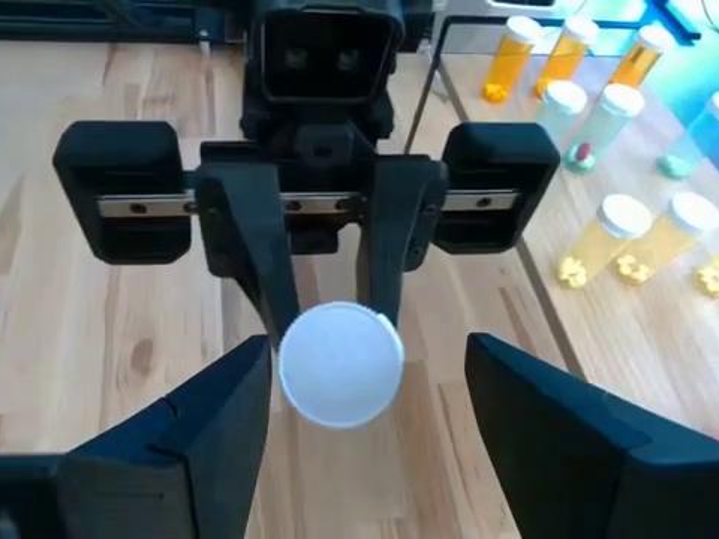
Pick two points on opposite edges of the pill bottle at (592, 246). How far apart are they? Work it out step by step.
Physical size ≈ 6.3 cm
Opposite edges: (559, 280), (637, 203)
Size in pixels = √((637 - 559)² + (280 - 203)²) = 110 px
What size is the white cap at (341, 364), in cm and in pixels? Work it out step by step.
Physical size ≈ 2.5 cm
Opposite edges: (341, 303), (341, 427)
Size in pixels = 427 - 303 = 124 px
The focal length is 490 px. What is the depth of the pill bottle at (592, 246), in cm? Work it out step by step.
Distance from the camera = focal length · physical size / size in pixels = 490 · 6.3 / 110 = 28.1 cm
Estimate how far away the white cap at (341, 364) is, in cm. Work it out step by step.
Distance from the camera = focal length · physical size / size in pixels = 490 · 2.5 / 124 = 9.9 cm
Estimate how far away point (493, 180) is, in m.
0.201
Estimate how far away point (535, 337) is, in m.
0.451
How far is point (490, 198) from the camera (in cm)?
20.7
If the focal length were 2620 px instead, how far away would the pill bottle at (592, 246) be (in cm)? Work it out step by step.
Distance from the camera = focal length · physical size / size in pixels = 2620 · 6.3 / 110 = 150.1 cm
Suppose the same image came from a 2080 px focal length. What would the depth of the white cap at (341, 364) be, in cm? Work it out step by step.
Distance from the camera = focal length · physical size / size in pixels = 2080 · 2.5 / 124 = 41.9 cm
